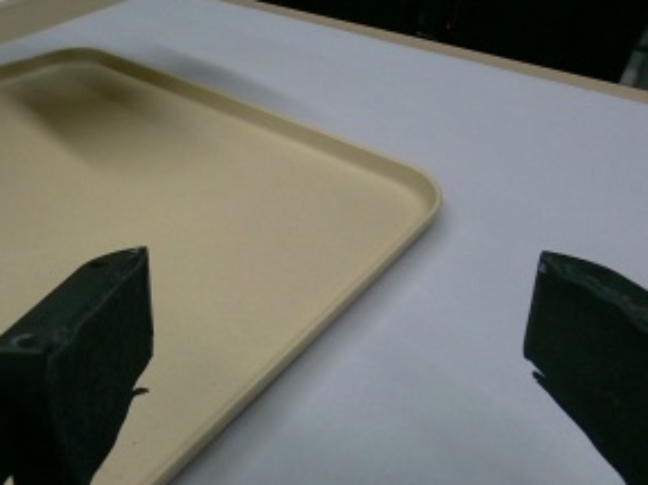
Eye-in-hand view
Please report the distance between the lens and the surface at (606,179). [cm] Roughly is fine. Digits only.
32
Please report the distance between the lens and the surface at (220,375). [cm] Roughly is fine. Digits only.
19
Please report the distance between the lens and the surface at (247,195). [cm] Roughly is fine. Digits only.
28
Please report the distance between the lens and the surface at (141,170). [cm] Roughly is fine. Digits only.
30
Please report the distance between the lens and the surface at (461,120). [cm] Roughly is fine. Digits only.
37
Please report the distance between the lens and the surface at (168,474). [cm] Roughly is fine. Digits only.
15
